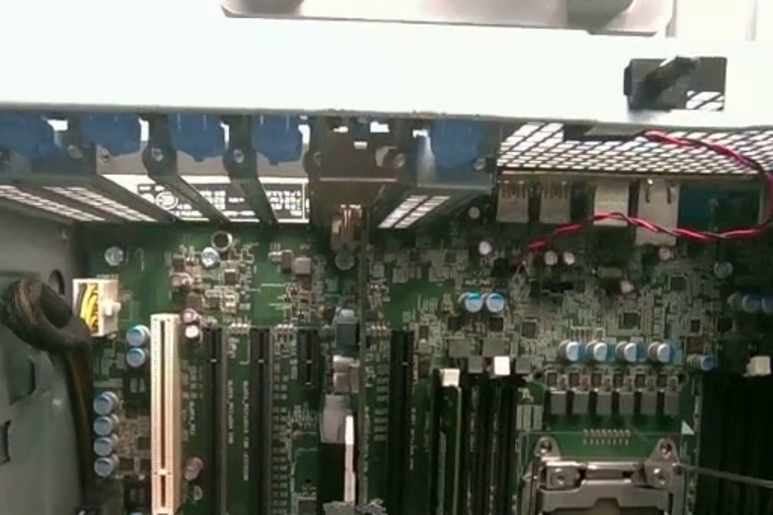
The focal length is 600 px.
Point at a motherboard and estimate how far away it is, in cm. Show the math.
Location: (470, 383)
Edge pixels: (94, 368), (700, 412)
Size in pixels = sqrt((700 - 94)^2 + (412 - 368)^2) = 608 px
True size: about 27.4 cm
Distance = focal length * true size / size in pixels = 600 * 27.4 / 608 = 27.0 cm
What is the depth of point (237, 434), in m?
0.264
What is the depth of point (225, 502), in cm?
26.4
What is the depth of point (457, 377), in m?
0.245
